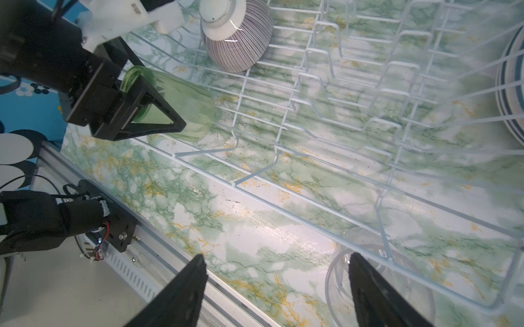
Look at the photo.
(1) What would the camera-frame (x right, y down, z forward) coordinates of the green ribbed tumbler be, in centimetres, if you shifted the origin to the gripper's fingertips?
Solution: [-11.8, -11.1, 16.3]
